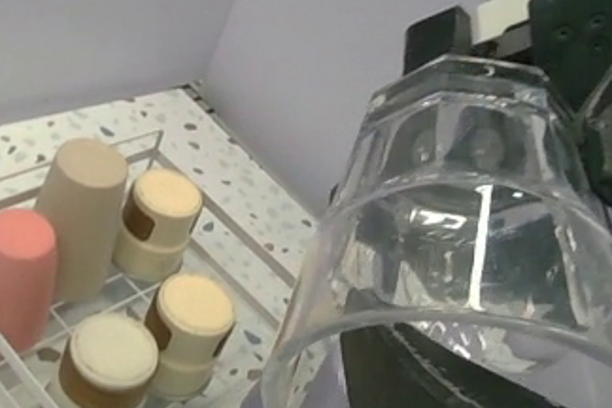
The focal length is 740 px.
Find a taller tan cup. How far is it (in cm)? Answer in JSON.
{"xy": [85, 218], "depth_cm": 59.6}
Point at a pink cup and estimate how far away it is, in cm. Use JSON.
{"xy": [12, 278], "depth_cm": 53.9}
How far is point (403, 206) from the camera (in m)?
0.124
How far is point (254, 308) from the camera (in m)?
0.778
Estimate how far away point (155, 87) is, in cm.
103.9
